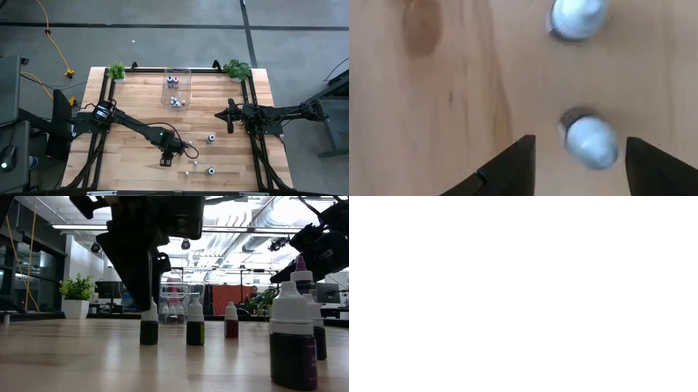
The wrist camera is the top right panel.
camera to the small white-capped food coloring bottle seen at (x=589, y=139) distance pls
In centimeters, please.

About 10.1 cm

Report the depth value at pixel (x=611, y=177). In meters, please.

About 0.147 m

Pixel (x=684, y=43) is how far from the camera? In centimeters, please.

About 13.8 cm

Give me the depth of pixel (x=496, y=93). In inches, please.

About 5.5 in

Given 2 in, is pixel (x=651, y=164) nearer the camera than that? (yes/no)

No

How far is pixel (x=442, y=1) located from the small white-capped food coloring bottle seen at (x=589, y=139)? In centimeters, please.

About 8.9 cm

